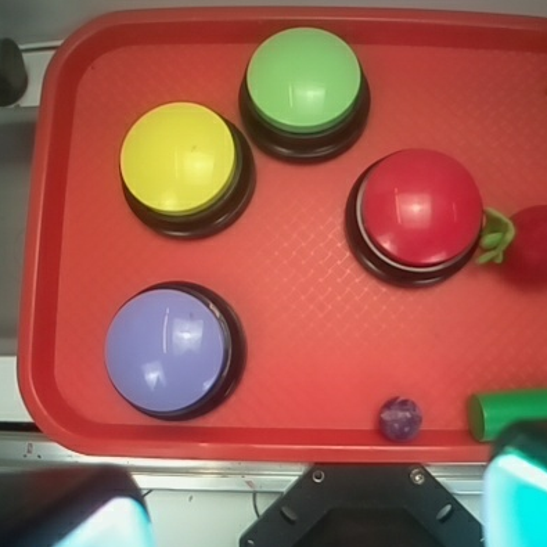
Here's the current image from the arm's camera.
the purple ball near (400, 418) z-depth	10.7in
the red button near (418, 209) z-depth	10.1in
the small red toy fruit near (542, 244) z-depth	10.2in
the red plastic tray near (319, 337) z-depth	11.5in
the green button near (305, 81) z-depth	10.8in
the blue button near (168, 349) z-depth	10.1in
